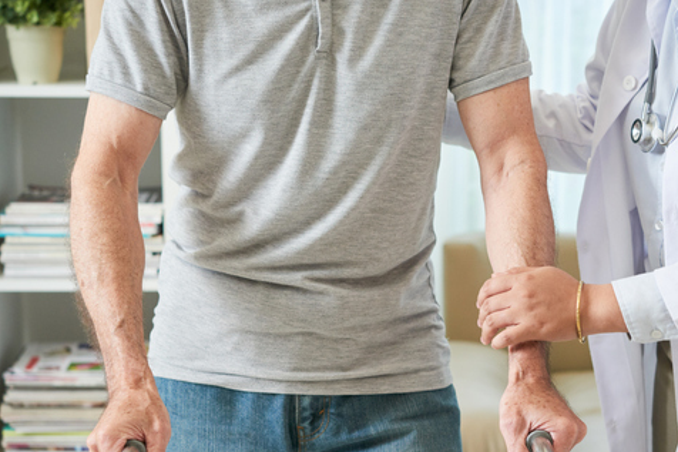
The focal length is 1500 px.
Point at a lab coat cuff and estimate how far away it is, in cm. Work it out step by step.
Location: (644, 310)
Opposite edges: (626, 278), (663, 340)
Apparent size = √((663 - 626)² + (340 - 278)²) = 72 px
Real size ≈ 9.0 cm
Depth = focal length × real size / apparent size = 1500 × 9.0 / 72 = 187.5 cm
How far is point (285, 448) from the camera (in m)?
1.867
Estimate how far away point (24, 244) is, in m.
2.610
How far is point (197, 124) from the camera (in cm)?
184.2
